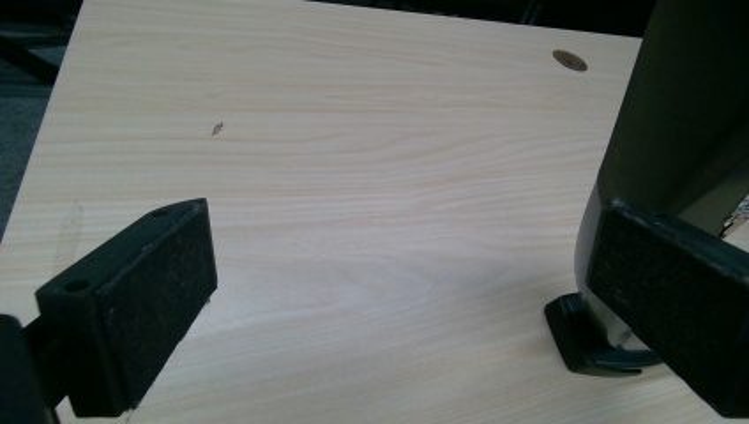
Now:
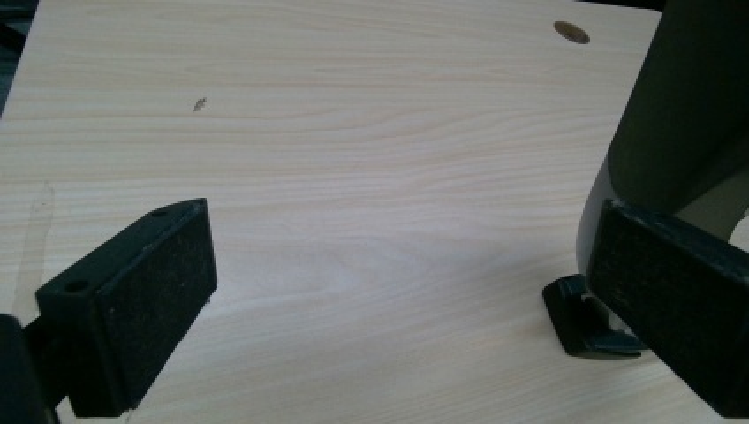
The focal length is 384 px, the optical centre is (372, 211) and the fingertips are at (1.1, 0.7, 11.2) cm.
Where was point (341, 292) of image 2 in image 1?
[351, 307]
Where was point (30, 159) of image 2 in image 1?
[62, 180]
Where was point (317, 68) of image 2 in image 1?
[327, 94]
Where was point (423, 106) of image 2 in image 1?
[428, 131]
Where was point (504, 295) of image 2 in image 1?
[507, 312]
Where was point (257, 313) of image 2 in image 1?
[270, 327]
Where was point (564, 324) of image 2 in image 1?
[565, 340]
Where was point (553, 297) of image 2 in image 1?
[555, 314]
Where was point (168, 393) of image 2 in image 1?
[186, 401]
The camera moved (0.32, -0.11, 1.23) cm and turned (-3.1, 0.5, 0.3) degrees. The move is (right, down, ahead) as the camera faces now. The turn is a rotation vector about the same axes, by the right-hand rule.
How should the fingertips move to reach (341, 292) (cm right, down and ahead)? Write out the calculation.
Match in image 1: (351, 307)
Lens distortion: small
With the camera's turn undone = (351, 307) rotated by (3.1, -0.5, -0.3) degrees = (348, 285)
Shift in x = 348 - 341 = 7 px, too small to triangulate
Depth by eye ≈ 21.6 cm
Right of the camera = (x - centre x) * depth / focal length = (341 - 372) * 21.6 / 384 = -1.7 cm
Down from the camera = (y - centre y) * depth / focal length = (292 - 211) * 21.6 / 384 = 4.6 cm
From the fingertips = (right, down, depth) - fingertips = (-1.7, 4.6, 21.6) - (1.1, 0.7, 11.2) = (-2.8, 3.9, 10.4) cm
Would closing now pinch that exact spot? no
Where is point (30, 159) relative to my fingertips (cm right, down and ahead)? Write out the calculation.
Match in image 1: (62, 180)
Lens distortion: small
With the camera's turn undone = (62, 180) rotated by (3.1, -0.5, -0.3) degrees = (54, 160)
Shift in x = 54 - 30 = 24 px
Pixels from centre = 54 - 372 = -318 px
Depth = (focal length * move right - pixels from centre * move ahead) / shift = (384 * 0.32 - (-318) * 1.23) / 24 = (122.88 - (-391.14)) / 24 = 514.02 / 24 = 21.4 cm
Right of the camera ≈ -19.3 cm
Down from the camera ≈ -2.9 cm
From the fingertips = (right, down, depth) - fingertips = (-19.3, -2.9, 21.4) - (1.1, 0.7, 11.2) = (-20.4, -3.6, 10.2) cm
Would closing now pinch that exact spot? no
